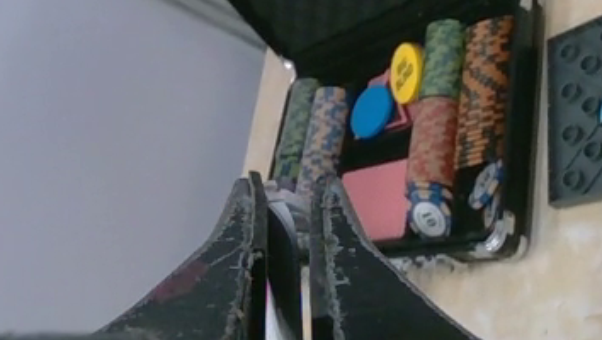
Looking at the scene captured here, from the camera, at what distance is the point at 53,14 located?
821 mm

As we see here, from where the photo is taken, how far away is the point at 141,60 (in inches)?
34.57

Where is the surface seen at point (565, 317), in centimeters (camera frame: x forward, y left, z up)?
(45.1, -16.0, -8.8)

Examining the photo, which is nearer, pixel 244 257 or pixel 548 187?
pixel 244 257

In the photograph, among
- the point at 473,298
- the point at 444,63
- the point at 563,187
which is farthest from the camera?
the point at 444,63

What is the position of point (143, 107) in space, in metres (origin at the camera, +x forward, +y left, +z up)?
(0.865, 0.184, 0.074)

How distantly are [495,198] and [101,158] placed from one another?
0.481 meters

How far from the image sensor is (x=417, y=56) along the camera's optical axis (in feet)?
1.942

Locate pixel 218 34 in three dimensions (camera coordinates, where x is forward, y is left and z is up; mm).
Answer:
(953, 108, 178)

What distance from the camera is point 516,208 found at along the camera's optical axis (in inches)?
18.93

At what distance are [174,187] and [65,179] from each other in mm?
128

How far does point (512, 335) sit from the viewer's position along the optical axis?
47.8cm

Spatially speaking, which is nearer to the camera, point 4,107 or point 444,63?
point 444,63

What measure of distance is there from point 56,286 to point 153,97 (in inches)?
9.59

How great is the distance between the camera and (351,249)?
105 mm

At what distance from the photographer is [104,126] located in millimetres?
831

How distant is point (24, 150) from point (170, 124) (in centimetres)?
17.6

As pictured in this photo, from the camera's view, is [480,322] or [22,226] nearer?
[480,322]

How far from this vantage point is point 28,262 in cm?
75.0

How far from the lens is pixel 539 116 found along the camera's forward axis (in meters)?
0.512

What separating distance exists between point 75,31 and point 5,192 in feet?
0.663

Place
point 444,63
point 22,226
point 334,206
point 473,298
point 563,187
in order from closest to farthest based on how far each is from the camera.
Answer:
1. point 334,206
2. point 563,187
3. point 473,298
4. point 444,63
5. point 22,226

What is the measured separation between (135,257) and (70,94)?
0.634 feet
